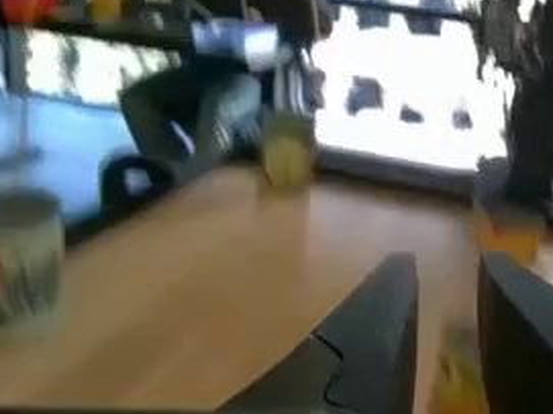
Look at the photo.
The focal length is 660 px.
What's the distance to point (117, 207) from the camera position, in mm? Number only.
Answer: 658
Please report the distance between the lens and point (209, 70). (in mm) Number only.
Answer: 2415
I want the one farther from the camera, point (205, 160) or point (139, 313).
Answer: point (205, 160)
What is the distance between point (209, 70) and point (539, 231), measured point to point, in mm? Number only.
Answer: 1930
